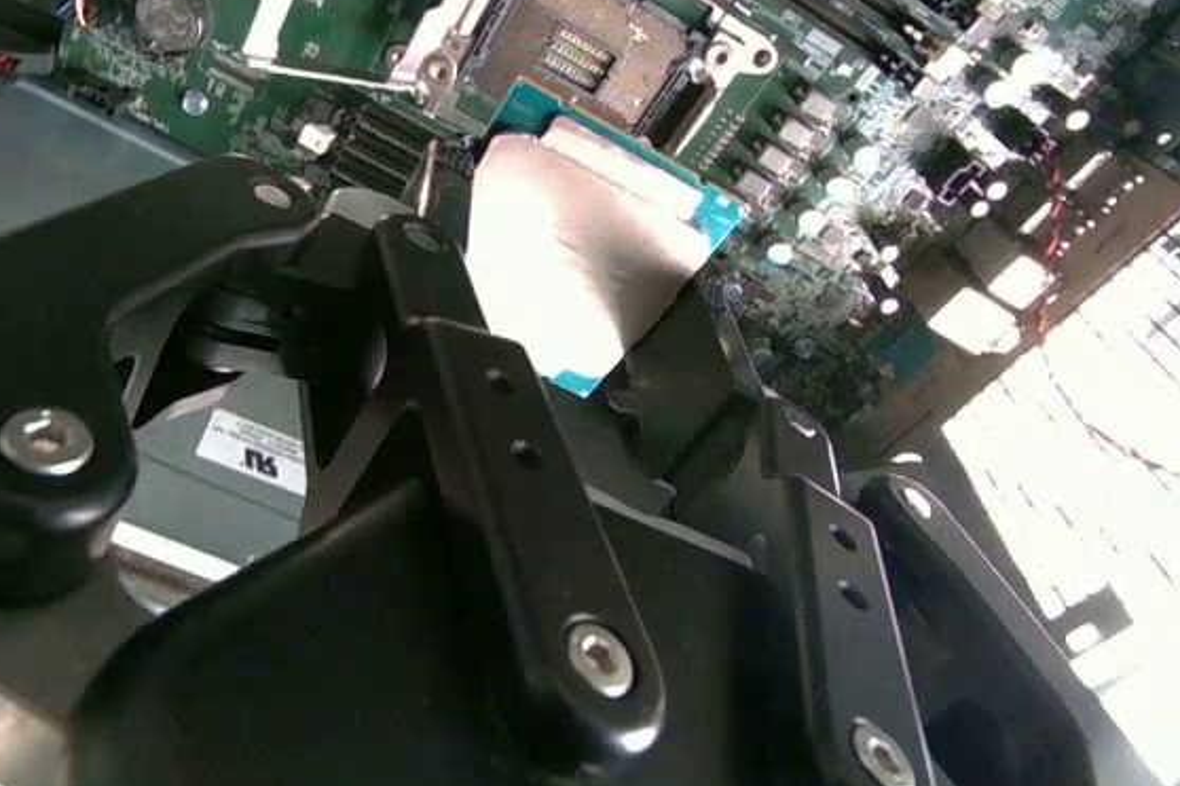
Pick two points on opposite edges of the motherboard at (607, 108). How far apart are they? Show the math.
Real size ~ 30.7 cm
Opposite edges: (108, 108), (1094, 108)
Size in pixels = 1094 - 108 = 986 px
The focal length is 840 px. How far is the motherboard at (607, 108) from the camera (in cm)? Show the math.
Depth = focal length * real size / size in pixels = 840 * 30.7 / 986 = 26.2 cm
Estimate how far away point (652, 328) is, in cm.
15.5
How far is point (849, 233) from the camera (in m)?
0.281
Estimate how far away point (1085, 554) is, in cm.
21.4
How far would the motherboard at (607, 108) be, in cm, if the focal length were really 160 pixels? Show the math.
Depth = focal length * real size / size in pixels = 160 * 30.7 / 986 = 5.0 cm
